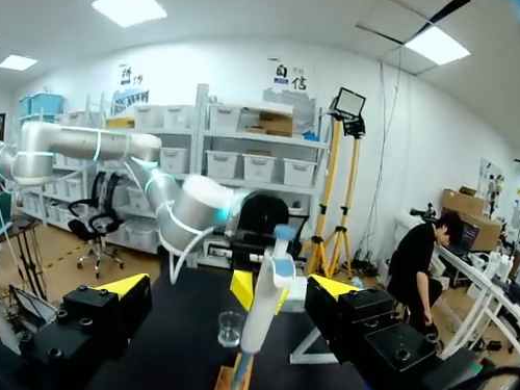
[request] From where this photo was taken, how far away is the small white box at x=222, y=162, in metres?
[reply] Approximately 1.906 m.
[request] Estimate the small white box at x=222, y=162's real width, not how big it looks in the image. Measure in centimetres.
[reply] Approximately 24.8 cm.
